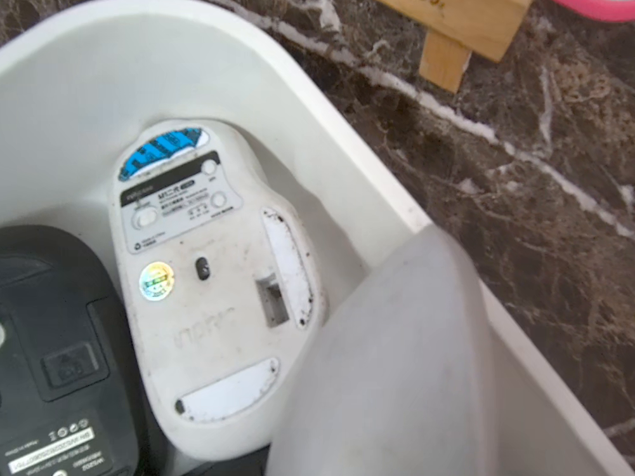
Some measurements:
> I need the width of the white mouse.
Roughly 6.3 cm.
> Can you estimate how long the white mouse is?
Roughly 10.6 cm.
